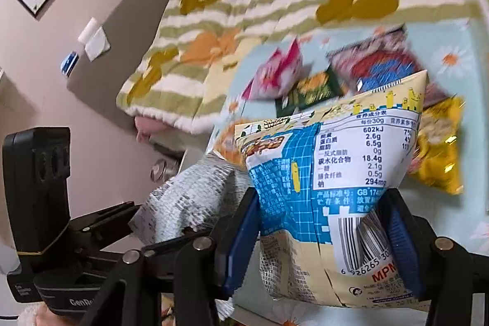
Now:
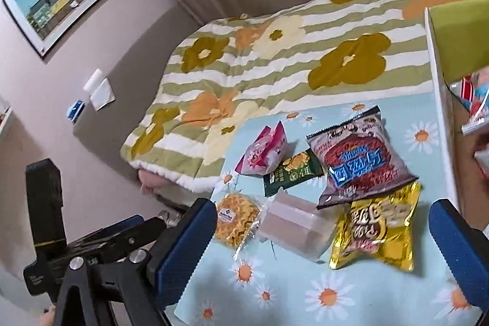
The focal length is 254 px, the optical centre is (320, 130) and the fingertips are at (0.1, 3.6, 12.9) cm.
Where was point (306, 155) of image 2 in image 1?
[324, 75]
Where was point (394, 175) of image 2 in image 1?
[430, 90]
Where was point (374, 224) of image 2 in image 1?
[414, 139]
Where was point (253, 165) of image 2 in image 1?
[264, 86]
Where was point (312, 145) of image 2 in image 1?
[334, 61]
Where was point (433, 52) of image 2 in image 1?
out of view
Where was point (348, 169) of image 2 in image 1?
[378, 81]
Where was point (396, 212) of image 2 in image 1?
[437, 127]
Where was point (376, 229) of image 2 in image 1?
[417, 145]
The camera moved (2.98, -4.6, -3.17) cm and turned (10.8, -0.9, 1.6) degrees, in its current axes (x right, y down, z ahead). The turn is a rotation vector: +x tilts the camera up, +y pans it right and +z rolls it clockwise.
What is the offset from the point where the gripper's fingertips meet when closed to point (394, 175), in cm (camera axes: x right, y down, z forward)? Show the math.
In image 1: (430, 90)
Lens distortion: too large to triangulate
Depth by eye ~ 26.2 cm
Right of the camera ~ 7.9 cm
Down from the camera ~ 4.8 cm
Offset = (right, down, depth) - fingertips = (7.9, 4.8, 26.2) - (0.1, 3.6, 12.9) = (7.8, 1.2, 13.3) cm
Is that point where the fingertips would close? no
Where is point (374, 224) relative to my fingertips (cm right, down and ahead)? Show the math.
In image 1: (414, 139)
Lens distortion: small
With the camera's turn undone = (414, 139) rotated by (-10.8, 0.9, -1.6) degrees = (422, 185)
Shift in x = 422 - 374 = 48 px
Pixels from centre = 422 - 320 = 102 px
Depth = (focal length * move right - pixels from centre * move ahead) / shift = (254 * 2.98 - 102 * (-3.17)) / 48 = (756.92 - (-323.34)) / 48 = 1080.26 / 48 = 22.5 cm
Right of the camera ~ 5.1 cm
Down from the camera ~ 8.9 cm
Offset = (right, down, depth) - fingertips = (5.1, 8.9, 22.5) - (0.1, 3.6, 12.9) = (5.0, 5.3, 9.6) cm
Is that point where the fingertips would close? no
